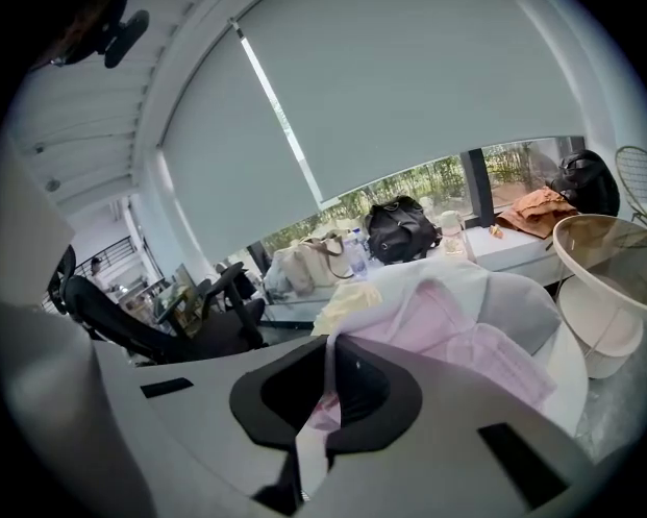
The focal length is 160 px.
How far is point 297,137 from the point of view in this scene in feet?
2.39

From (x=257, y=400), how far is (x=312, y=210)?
2.988 ft

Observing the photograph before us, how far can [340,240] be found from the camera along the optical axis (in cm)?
86.1

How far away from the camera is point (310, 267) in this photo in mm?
833

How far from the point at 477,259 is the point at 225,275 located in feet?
3.47

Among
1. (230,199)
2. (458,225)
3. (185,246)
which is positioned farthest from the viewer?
(185,246)

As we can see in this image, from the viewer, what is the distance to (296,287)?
0.84 meters

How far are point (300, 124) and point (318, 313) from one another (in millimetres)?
1129

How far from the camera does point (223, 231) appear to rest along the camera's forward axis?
1337mm

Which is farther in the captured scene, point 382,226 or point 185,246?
point 185,246

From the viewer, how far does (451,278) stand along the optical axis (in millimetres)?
380

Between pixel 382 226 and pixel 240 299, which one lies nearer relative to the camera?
pixel 240 299

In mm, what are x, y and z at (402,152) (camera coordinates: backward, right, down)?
(-583, 350, -482)

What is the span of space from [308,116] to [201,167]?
1.11m

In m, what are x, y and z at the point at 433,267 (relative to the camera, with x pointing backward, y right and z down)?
(-0.482, 0.388, 0.029)

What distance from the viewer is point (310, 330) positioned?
44.74 inches

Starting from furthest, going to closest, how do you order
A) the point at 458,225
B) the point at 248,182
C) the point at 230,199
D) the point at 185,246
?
the point at 185,246 → the point at 230,199 → the point at 248,182 → the point at 458,225

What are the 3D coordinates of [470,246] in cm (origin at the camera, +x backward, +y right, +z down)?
(-49.2, 59.4, -5.3)

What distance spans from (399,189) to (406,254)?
0.49 m

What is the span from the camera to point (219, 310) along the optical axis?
1331 mm

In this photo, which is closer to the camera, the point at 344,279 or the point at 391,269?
the point at 391,269

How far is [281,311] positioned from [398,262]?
0.93 m

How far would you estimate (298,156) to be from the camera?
0.78 metres
